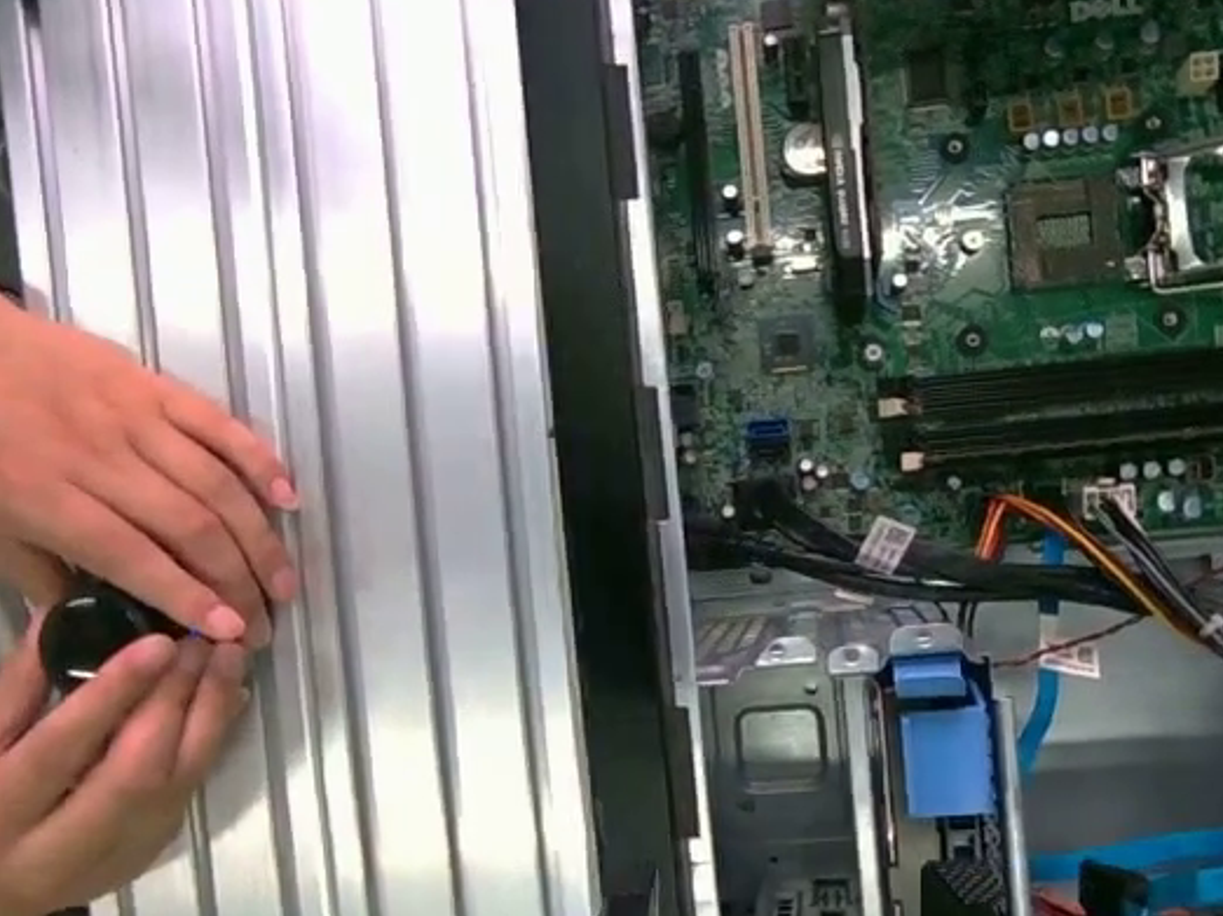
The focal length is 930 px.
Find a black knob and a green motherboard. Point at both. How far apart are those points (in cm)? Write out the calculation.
Black knob: pixel (97, 619), depth ≈ 35.8 cm
Green motherboard: pixel (914, 322), depth ≈ 36.2 cm
Gap in the image plane ≈ 33.9 cm
Depth gap = 36.2 - 35.8 = 0.4 cm
Straight-line distance = √(gap in the image plane² + depth gap²) = √(33.9² + 0.4²) = 33.9 cm
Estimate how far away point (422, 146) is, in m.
0.40
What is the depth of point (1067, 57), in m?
0.35
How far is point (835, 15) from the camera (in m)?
0.30
